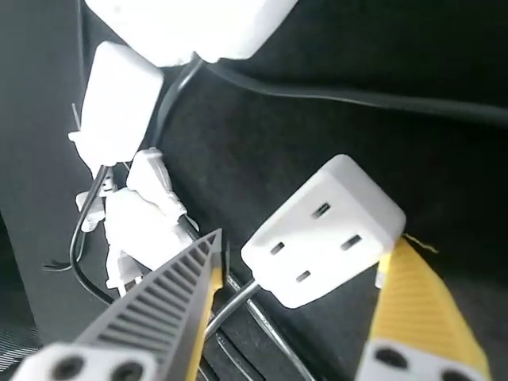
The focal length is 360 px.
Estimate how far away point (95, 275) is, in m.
0.277
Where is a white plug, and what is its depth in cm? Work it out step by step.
Location: (148, 176)
Opposite edges: (137, 153), (162, 212)
Apparent span = √((162 - 137)² + (212 - 153)²) = 64 px
Real span ≈ 3.2 cm
Depth = focal length × real span / apparent span = 360 × 3.2 / 64 = 18.0 cm
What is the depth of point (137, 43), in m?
0.151
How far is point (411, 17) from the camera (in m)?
0.101
